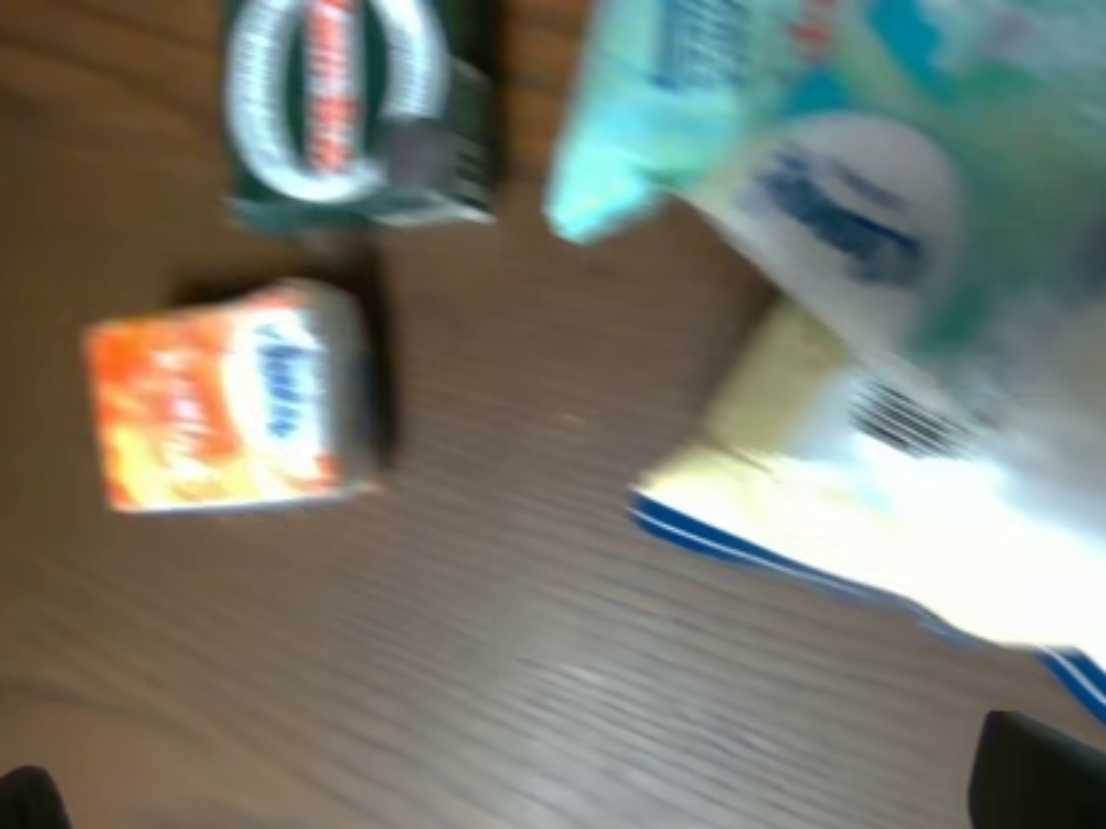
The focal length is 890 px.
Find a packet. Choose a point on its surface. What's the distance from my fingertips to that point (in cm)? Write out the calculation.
Where the fingertips would meet: at (487, 817), depth ≈ 9.5 cm
Packet: at (360, 100), depth ≈ 20.2 cm
Forward = object depth − fingertip depth = 20.2 − 9.5 = 10.7 cm
Right of the fingertips ≈ -2.9 cm
Down from the fingertips ≈ -12.4 cm
Straight-line distance = √(forward² + right² + down²) = √(10.7² + (-2.9)² + (-12.4)²) = 16.6 cm
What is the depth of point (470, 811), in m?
0.239
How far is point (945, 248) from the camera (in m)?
0.117
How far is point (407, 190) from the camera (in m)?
0.198
